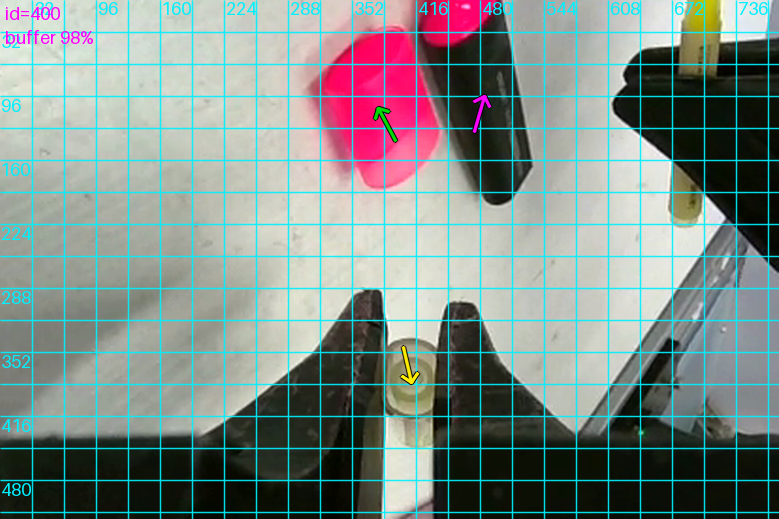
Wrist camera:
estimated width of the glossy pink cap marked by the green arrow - 23 mm.
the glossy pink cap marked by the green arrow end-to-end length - 34 mm.
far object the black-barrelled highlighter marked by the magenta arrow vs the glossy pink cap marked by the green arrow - The black-barrelled highlighter.
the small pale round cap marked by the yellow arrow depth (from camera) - 132 mm.
